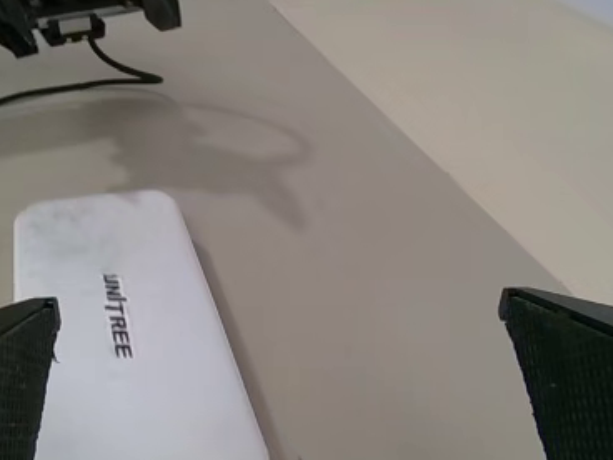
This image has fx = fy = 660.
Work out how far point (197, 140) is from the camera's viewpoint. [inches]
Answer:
18.4 inches
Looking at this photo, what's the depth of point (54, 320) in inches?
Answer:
3.8 inches
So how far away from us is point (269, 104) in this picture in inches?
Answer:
20.9 inches
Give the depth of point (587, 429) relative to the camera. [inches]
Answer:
3.3 inches
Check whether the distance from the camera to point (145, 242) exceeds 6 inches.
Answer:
yes
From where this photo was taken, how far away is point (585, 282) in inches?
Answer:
15.3 inches
